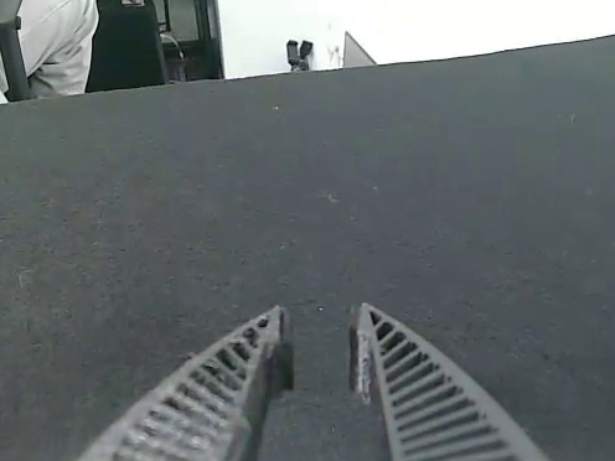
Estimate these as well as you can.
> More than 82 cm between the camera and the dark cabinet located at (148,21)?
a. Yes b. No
a
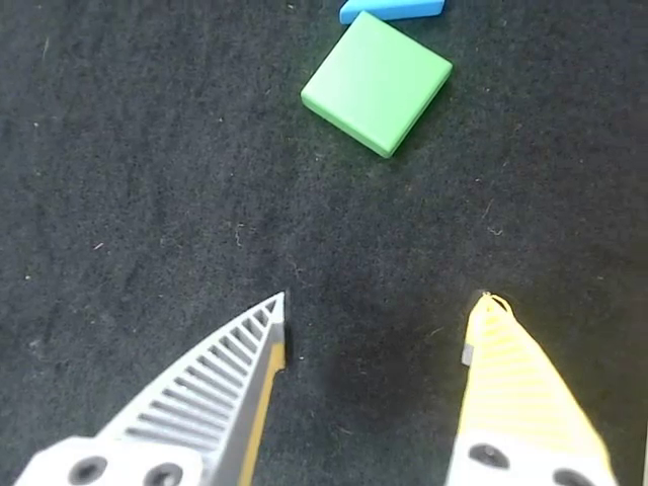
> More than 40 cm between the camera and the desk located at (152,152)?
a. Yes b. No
b
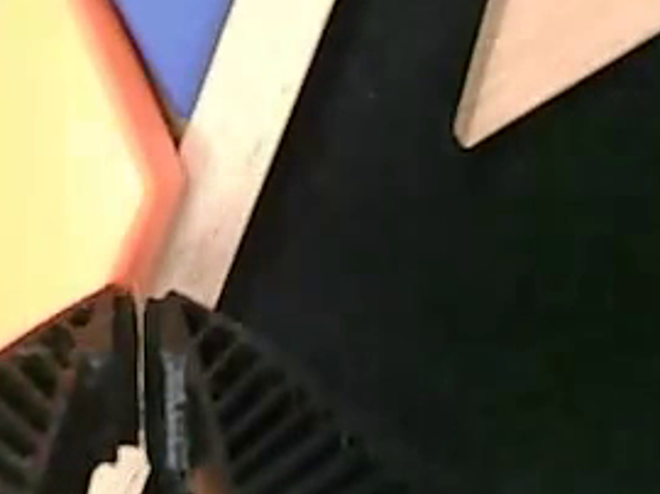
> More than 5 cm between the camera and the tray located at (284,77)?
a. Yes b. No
a
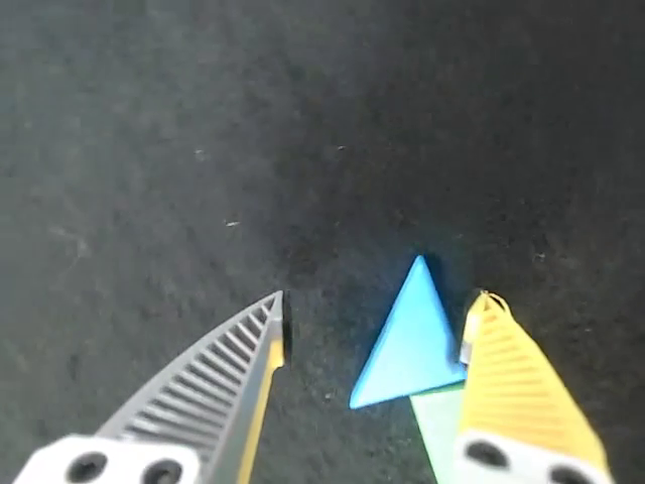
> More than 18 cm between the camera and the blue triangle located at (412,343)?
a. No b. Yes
a
